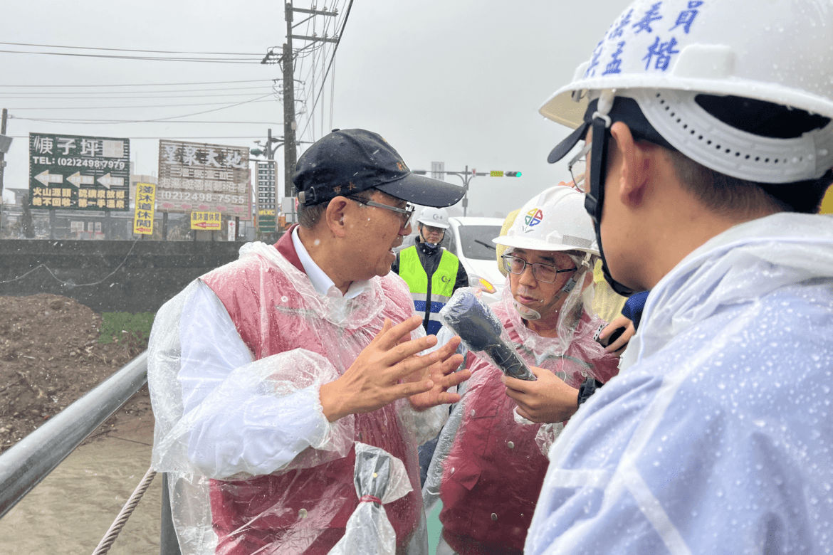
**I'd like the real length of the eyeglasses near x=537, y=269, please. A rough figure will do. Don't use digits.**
Sixteen centimetres.

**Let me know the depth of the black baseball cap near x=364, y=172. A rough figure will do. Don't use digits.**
One hundred thirty-two centimetres.

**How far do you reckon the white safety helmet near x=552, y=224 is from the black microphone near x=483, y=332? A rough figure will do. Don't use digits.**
Forty-three centimetres.

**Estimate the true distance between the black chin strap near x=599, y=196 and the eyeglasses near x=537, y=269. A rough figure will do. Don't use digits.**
Seventy centimetres.

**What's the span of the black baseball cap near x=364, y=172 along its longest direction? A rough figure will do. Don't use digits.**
Thirty centimetres.

